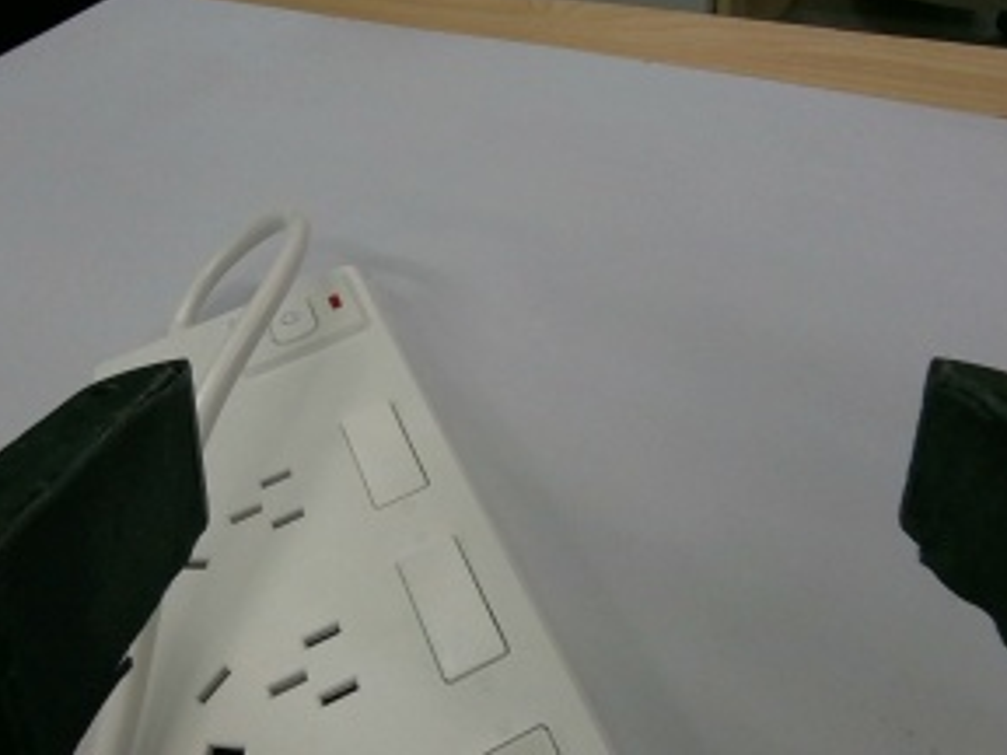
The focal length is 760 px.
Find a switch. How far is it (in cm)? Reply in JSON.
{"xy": [456, 623], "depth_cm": 15.2}
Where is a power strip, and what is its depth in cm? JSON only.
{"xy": [354, 641], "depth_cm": 15.3}
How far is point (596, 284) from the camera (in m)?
0.251
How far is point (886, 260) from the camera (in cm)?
23.9
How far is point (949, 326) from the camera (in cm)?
21.6
